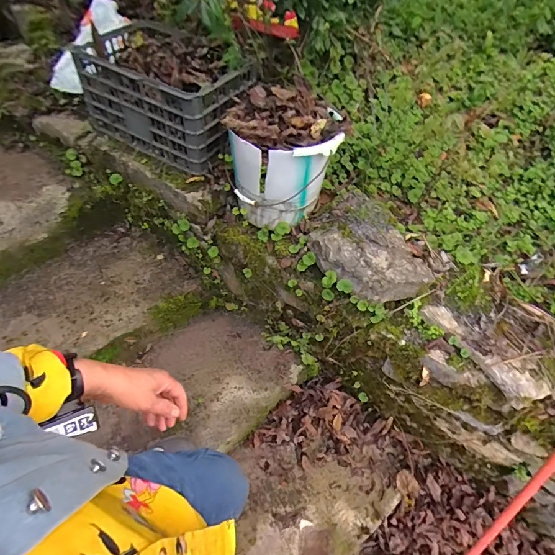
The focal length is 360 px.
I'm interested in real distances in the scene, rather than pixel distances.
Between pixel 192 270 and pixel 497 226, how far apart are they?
1059 mm

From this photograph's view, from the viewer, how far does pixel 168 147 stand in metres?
1.135

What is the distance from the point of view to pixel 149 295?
1297mm

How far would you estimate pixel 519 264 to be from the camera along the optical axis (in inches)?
43.53

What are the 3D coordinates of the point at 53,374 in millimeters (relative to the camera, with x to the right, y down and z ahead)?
(-256, 110, 414)

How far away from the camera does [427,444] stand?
1244mm

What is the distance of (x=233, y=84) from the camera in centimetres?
107.1

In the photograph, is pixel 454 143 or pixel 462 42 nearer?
pixel 454 143

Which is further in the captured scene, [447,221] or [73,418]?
[447,221]

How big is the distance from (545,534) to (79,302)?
1.746 meters

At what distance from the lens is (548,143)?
150.6 cm

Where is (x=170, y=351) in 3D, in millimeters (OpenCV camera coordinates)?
(-391, 269, 1326)

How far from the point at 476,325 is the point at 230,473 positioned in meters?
0.699

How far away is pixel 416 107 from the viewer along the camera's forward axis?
155.5 cm

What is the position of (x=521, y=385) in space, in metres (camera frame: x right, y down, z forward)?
(0.575, 0.254, 0.856)

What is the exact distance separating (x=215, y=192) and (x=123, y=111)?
413 millimetres

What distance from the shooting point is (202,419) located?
1182mm

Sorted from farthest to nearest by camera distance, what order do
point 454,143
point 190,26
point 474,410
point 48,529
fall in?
point 454,143, point 190,26, point 474,410, point 48,529

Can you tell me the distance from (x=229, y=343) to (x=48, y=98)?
1.223 m

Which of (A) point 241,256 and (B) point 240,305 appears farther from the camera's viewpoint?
(B) point 240,305

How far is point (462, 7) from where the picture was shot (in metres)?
2.058

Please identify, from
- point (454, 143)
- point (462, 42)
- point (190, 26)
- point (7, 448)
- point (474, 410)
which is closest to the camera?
point (7, 448)

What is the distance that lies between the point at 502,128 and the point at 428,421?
129.4 cm
